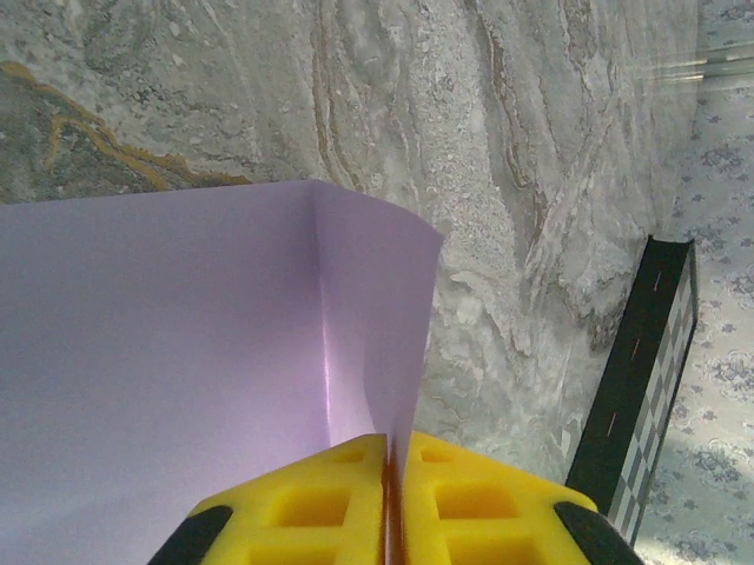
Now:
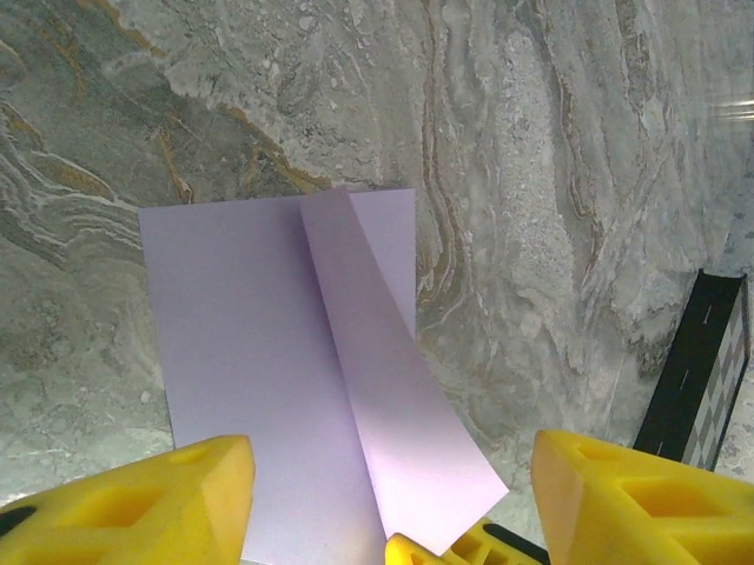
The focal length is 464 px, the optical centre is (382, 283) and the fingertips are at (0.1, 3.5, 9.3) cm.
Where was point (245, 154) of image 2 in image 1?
[40, 128]
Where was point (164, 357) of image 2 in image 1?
out of view
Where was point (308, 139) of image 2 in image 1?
[142, 106]
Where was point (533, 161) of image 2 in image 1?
[461, 128]
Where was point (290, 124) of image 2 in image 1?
[111, 85]
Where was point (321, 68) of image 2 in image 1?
[151, 9]
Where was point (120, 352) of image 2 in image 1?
out of view
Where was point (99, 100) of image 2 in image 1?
out of view
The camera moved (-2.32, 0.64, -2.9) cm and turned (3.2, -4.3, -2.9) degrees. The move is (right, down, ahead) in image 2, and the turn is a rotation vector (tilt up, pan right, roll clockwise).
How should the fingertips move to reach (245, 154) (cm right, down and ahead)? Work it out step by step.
In image 1: (40, 128)
Lens distortion: small
Corrected for the turn = (40, 128) rotated by (-3.2, 4.3, 2.9) degrees = (103, 148)
Parallax in x = 103 − 245 = -142 px
Pixels from centre = 103 − 382 = -279 px
Depth = (focal length × move right − pixels from centre × move ahead) ÷ parallax = (464 × (-2.32) − (-279) × (-2.9)) ÷ (-142) = (-1076.48 − 809.1) ÷ (-142) = -1885.58 ÷ (-142) = 13.3 cm
Right of the camera = (x − centre x) × depth ÷ focal length = (245 − 382) × 13.3 ÷ 464 = -3.9 cm
Down from the camera = (y − centre y) × depth ÷ focal length = (154 − 283) × 13.3 ÷ 464 = -3.7 cm
Offset = (right, down, depth) − fingertips = (-3.9, -3.7, 13.3) − (0.1, 3.5, 9.3) = (-4.0, -7.2, 4.0) cm
Between the fingers? no
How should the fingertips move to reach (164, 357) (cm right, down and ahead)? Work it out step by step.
In image 1: out of view, so can't triangulate
Depth by eye ≈ 12.4 cm
Right of the camera = (x − centre x) × depth ÷ focal length = (164 − 382) × 12.4 ÷ 464 = -5.8 cm
Down from the camera = (y − centre y) × depth ÷ focal length = (357 − 283) × 12.4 ÷ 464 = 2.0 cm
Offset = (right, down, depth) − fingertips = (-5.8, 2.0, 12.4) − (0.1, 3.5, 9.3) = (-5.9, -1.5, 3.1) cm
Between the fingers? no
